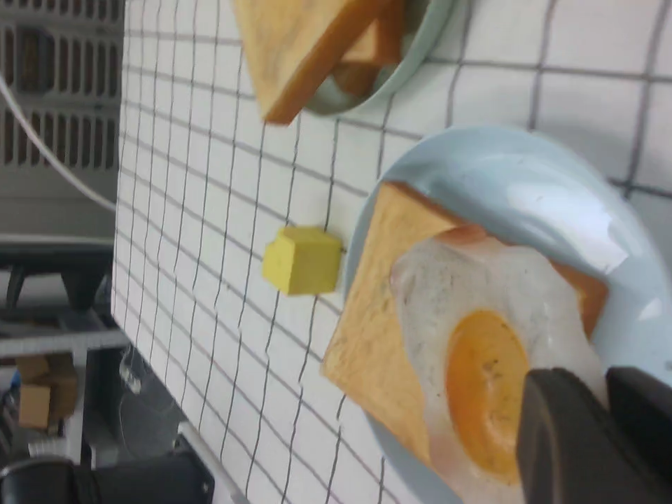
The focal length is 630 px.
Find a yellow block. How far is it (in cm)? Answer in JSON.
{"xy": [301, 263], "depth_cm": 38.7}
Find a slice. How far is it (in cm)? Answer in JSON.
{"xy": [297, 32], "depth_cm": 31.9}
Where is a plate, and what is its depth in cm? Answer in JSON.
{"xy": [512, 183], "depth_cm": 28.2}
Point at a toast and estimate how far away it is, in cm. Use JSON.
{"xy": [366, 366], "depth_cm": 32.5}
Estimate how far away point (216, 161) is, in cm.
56.6
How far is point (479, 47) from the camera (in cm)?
30.0
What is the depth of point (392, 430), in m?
0.31
